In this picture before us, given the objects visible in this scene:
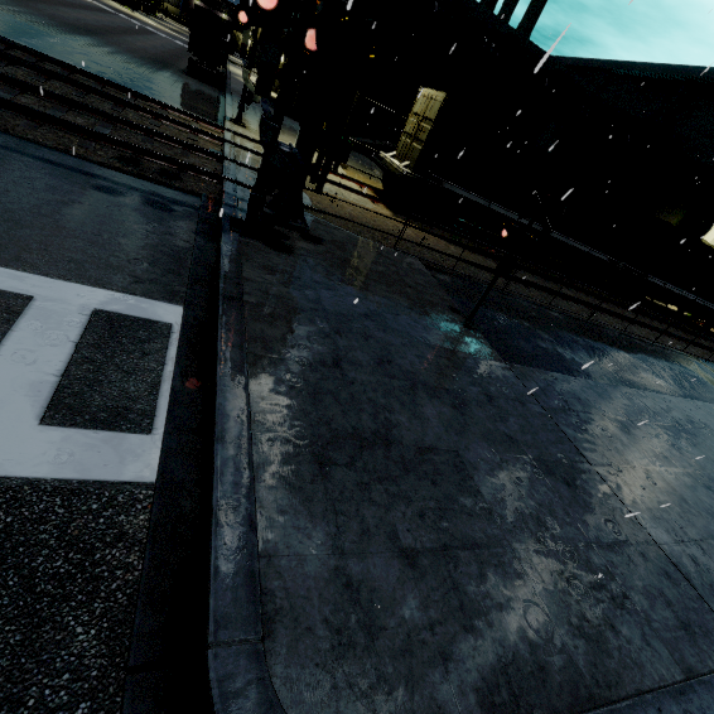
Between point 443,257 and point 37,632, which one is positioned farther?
point 443,257

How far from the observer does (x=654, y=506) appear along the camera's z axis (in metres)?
5.65

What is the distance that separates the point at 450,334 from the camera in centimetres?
783

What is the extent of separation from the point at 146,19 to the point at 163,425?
75.4 meters

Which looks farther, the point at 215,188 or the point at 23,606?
the point at 215,188

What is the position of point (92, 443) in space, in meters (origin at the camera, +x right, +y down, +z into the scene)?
(-2.21, 0.72, 3.38)

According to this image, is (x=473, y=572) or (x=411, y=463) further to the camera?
(x=411, y=463)

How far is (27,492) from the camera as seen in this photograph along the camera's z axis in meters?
2.88

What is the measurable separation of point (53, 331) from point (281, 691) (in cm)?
398

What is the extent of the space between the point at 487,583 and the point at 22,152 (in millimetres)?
9869

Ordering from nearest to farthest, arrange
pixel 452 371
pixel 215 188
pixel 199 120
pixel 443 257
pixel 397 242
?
pixel 452 371 → pixel 215 188 → pixel 397 242 → pixel 443 257 → pixel 199 120

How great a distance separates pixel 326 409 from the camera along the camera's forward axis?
4.51m

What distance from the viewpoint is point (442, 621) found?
3.03 metres

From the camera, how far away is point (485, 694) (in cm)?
272

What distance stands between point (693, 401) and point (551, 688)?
1138 cm

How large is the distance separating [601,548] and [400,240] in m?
8.66

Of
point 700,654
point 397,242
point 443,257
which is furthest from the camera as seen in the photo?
point 443,257

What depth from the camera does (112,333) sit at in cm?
453

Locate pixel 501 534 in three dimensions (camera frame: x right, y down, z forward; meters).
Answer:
(1.46, 1.79, 4.02)

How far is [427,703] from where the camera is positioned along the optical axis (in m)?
2.54

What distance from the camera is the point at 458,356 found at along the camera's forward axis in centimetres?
716

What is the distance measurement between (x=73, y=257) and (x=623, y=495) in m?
8.14

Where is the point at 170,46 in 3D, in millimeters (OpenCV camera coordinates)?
(-17293, -28928, 38522)
